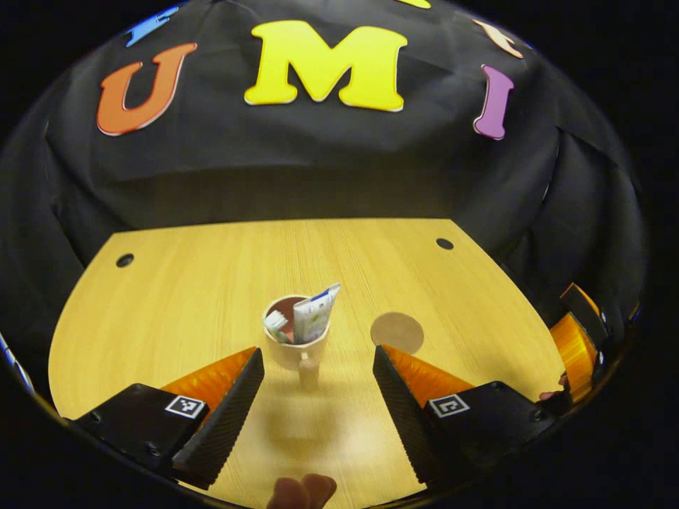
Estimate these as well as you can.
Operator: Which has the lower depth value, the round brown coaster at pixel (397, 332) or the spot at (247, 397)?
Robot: spot at (247, 397)
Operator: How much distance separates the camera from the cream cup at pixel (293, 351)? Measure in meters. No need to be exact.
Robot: 0.20
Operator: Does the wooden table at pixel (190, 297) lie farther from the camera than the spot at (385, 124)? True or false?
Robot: False
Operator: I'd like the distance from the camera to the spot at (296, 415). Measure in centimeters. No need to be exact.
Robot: 20
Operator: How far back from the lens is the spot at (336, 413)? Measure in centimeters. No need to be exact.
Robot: 21
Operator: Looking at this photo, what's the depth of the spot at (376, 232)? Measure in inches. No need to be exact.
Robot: 22
